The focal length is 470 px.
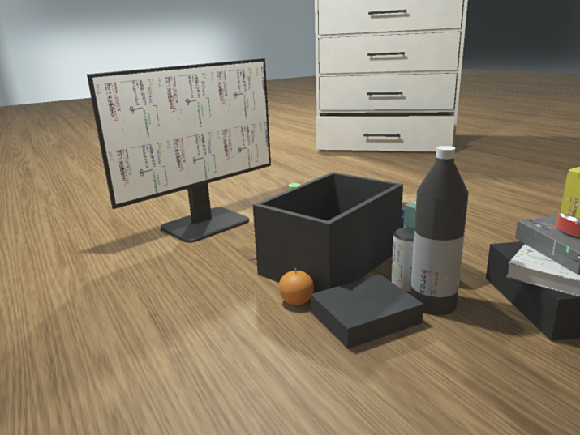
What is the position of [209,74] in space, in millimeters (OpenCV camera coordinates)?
(-215, -382, 1261)

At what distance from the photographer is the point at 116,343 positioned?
849 mm

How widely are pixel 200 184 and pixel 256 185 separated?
421 millimetres

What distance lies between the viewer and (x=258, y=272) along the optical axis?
1070mm

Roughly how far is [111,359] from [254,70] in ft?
2.92

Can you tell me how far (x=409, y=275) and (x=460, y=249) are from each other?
13.3 centimetres

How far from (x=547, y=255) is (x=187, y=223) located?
3.008ft

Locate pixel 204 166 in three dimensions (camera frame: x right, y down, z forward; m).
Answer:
(-0.241, -0.143, 1.318)

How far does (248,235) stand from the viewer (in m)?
1.29

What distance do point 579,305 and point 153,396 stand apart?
70.4 centimetres

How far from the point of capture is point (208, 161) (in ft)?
4.35

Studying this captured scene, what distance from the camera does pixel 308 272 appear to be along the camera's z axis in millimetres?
967

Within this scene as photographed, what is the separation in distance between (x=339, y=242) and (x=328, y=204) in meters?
0.30

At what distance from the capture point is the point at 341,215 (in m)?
0.93

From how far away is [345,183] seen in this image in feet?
3.93

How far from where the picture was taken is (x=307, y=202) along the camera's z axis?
1.15 metres

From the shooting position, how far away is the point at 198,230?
1.31 metres

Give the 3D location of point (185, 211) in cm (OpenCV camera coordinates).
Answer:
(-33.3, -2.1, 149.5)
